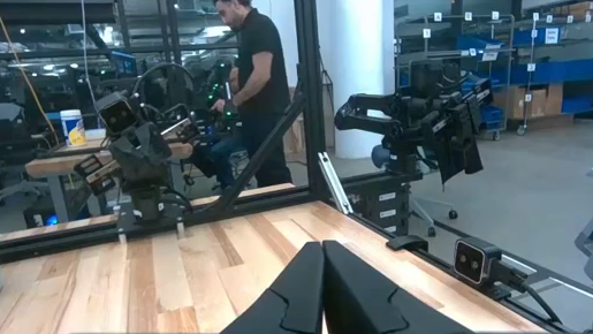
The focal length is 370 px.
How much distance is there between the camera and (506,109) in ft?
15.97

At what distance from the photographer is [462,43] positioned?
4.68 meters

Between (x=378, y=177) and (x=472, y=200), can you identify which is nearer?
(x=378, y=177)

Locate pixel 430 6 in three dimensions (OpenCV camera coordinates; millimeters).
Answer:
(1612, -1936, 4605)

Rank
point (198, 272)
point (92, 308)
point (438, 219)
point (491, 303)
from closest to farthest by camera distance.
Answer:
point (491, 303) → point (92, 308) → point (198, 272) → point (438, 219)

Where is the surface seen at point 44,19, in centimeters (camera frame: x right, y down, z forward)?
(-255.7, -149.8, 377.7)

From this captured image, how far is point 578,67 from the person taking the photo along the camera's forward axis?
15.327 ft

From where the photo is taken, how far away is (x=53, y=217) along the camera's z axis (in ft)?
7.32

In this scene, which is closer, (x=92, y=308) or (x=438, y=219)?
(x=92, y=308)

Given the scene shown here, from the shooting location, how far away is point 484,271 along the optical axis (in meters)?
0.45

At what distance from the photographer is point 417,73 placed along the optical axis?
0.83m

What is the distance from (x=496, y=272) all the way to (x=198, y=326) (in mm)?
361

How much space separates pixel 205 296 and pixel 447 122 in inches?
22.16

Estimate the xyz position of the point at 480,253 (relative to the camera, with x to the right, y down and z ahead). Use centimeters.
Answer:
(22.9, 10.9, 46.1)

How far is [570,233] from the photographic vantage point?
87.44 inches

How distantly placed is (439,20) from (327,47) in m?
1.52

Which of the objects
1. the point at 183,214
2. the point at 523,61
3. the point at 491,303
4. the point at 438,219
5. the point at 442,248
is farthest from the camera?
the point at 523,61

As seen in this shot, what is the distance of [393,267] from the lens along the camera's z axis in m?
0.51

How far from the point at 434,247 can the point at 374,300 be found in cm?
232.4

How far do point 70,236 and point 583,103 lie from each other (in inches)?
232.24

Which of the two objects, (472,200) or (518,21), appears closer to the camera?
(472,200)

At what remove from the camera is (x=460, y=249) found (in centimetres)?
49.0

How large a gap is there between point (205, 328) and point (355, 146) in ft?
10.95
